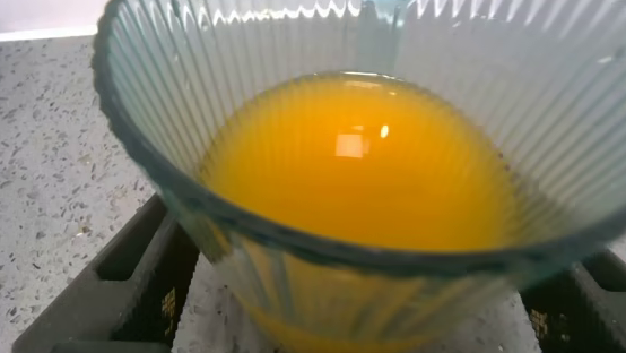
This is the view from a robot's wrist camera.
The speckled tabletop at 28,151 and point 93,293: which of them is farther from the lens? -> The speckled tabletop at 28,151
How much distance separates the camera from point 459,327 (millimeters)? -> 131 mm
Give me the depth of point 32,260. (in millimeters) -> 143 mm
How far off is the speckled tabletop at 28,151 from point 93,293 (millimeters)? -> 143 mm
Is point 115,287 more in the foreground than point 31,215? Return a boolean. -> True
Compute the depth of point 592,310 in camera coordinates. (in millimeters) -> 71 mm
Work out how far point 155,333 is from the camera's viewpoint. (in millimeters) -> 77 mm
